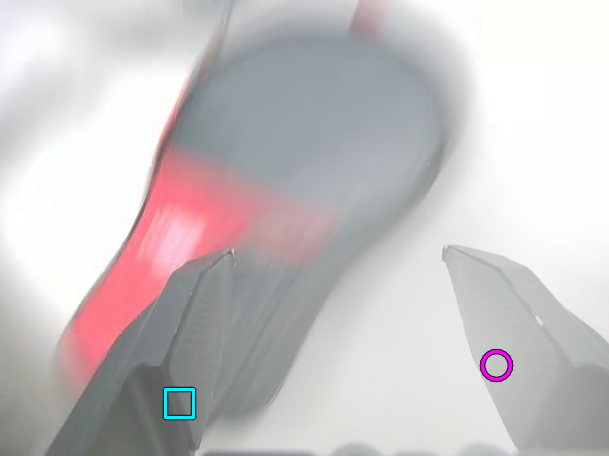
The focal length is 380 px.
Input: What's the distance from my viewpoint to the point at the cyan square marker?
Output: 6.3 cm.
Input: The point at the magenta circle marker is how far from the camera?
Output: 7.9 cm.
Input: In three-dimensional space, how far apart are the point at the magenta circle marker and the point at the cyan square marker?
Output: 6.4 cm.
